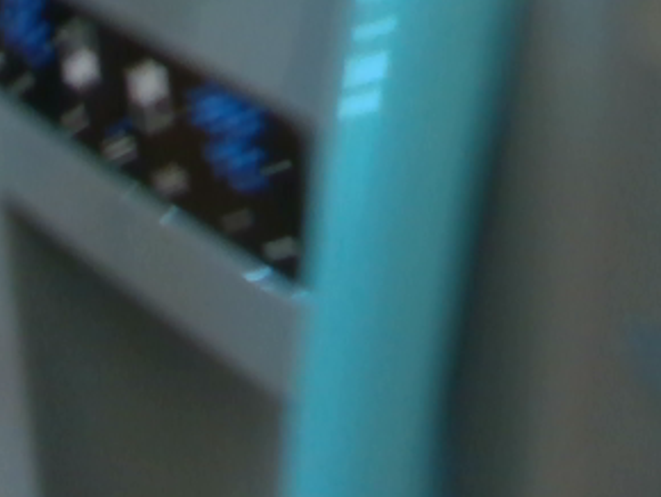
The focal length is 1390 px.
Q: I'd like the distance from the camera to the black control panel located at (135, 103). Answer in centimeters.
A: approx. 23.5 cm
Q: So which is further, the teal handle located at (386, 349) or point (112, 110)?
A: point (112, 110)
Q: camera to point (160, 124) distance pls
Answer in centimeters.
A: approx. 23.1 cm
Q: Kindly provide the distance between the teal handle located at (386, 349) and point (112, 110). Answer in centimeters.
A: approx. 8.1 cm
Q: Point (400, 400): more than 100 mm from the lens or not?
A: yes
